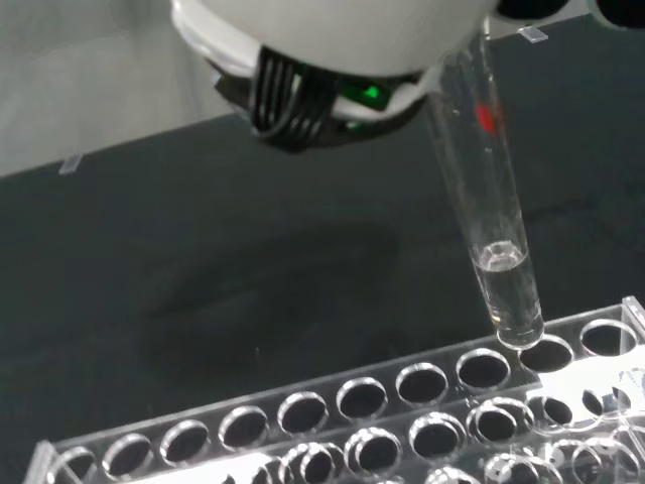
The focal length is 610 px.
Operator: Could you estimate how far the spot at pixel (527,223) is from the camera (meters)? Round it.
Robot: 0.42
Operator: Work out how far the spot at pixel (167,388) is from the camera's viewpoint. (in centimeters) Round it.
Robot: 37
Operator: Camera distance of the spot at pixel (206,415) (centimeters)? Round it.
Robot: 25
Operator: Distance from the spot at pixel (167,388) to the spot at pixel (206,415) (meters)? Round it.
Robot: 0.12
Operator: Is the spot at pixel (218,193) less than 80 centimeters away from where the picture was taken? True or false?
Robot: True
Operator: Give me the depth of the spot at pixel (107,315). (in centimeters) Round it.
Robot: 44
